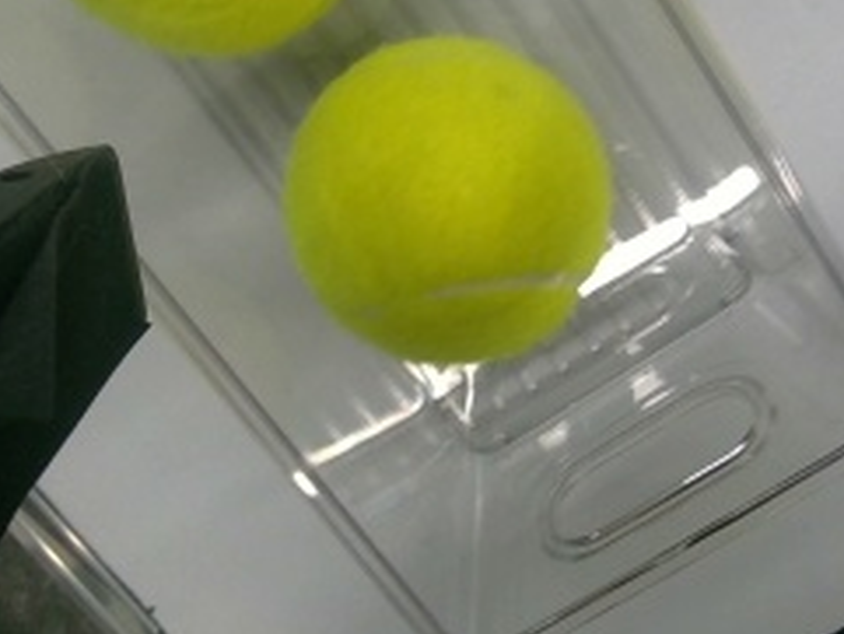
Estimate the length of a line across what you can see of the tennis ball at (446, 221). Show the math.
Physical size ≈ 6.0 cm
Endpoints: (446, 40), (446, 359)
Size in the image = 359 − 40 = 319 px
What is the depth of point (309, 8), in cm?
14.8
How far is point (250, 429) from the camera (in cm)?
21.2
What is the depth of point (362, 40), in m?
0.188
